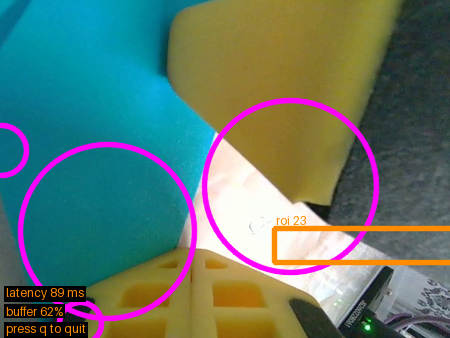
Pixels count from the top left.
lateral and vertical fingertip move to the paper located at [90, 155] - left by 1.9cm, up by 4.6cm
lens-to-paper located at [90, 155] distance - 5.8cm
